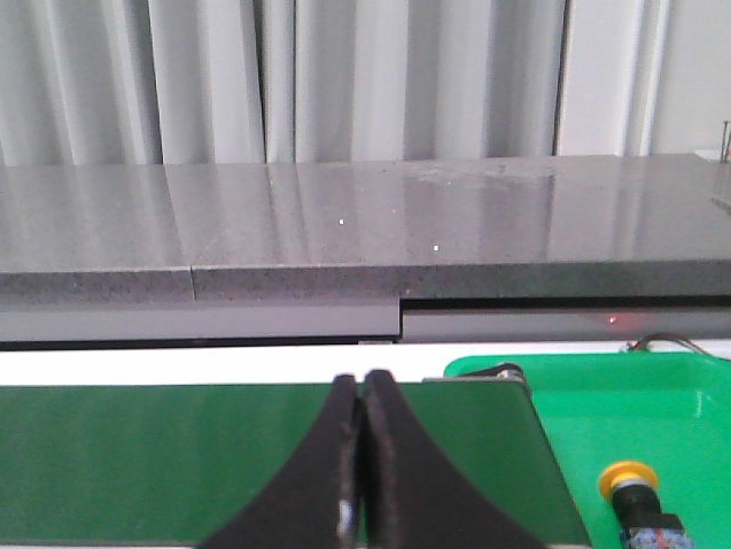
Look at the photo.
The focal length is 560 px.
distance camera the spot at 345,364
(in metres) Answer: ~0.598 metres
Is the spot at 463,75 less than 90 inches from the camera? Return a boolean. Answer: True
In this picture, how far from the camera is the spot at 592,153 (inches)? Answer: ~44.9 inches
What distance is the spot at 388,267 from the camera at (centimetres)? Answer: ~59.0 centimetres
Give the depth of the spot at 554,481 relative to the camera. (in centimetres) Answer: ~33.0 centimetres
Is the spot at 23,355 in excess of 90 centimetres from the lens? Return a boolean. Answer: False
